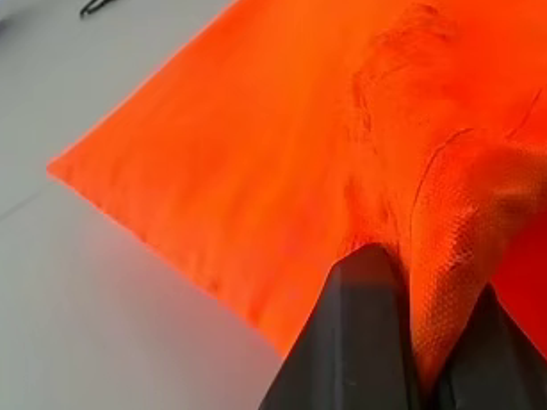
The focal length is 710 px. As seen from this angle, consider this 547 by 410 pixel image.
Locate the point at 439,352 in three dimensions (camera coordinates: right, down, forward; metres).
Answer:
(0.016, 0.014, 0.067)

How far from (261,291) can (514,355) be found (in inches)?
3.50

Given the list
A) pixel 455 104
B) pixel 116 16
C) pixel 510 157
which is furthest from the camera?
pixel 116 16

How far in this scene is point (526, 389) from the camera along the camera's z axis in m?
0.063

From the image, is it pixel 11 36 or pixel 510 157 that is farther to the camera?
pixel 11 36

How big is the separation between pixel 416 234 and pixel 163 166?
13.7 centimetres

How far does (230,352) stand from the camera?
0.549ft

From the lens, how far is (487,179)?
72mm

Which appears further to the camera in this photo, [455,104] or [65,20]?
[65,20]

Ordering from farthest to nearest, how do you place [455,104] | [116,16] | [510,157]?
[116,16] → [455,104] → [510,157]

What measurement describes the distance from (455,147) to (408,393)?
1.11 inches

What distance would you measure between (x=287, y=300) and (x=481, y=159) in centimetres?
7.5

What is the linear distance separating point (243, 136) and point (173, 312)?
0.166ft

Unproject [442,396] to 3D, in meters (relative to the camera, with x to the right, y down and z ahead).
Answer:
(0.016, 0.018, 0.064)

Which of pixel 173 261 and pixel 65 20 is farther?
pixel 65 20

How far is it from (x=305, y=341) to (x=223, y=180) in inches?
4.41

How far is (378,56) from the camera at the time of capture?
4.82 inches

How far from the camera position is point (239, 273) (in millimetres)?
157

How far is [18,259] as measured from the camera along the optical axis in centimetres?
25.6

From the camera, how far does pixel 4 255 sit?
264 mm

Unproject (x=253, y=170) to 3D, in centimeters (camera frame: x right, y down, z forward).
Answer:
(-0.5, -0.8, 17.4)

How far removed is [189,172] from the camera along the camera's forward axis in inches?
7.57

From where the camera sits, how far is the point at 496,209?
0.231ft
